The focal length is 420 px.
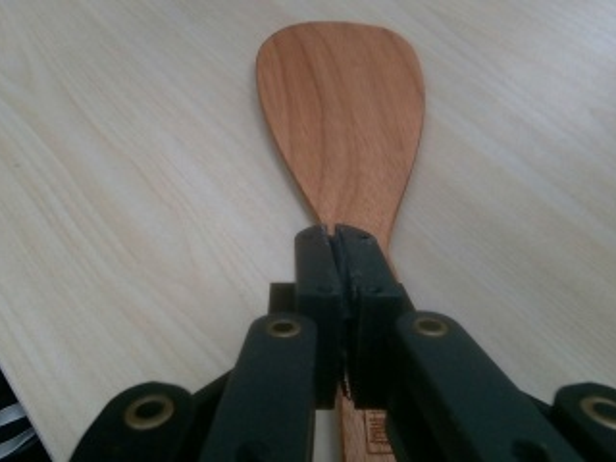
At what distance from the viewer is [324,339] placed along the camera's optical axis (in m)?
0.077

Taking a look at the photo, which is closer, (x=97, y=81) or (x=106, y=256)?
(x=106, y=256)

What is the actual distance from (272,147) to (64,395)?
4.83 inches

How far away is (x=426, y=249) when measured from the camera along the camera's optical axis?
0.169m

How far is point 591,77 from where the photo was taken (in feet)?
0.738

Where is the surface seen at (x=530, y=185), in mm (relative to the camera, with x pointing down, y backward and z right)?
(-20, -188, 98)

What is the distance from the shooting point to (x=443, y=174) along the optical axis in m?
0.187

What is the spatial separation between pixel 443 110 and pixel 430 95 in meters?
0.011

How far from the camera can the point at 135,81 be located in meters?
0.197

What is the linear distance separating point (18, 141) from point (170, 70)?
75 millimetres

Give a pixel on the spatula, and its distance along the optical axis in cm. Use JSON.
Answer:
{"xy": [341, 116], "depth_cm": 18.5}

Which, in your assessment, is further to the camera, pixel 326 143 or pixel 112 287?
pixel 326 143

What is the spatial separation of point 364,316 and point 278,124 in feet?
0.411

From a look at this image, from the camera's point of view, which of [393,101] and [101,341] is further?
[393,101]

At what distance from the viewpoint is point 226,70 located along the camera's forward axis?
0.205 metres

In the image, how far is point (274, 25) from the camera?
0.223m

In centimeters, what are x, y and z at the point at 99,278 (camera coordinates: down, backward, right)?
(1.7, -15.1, -7.7)

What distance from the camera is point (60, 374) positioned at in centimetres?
13.5
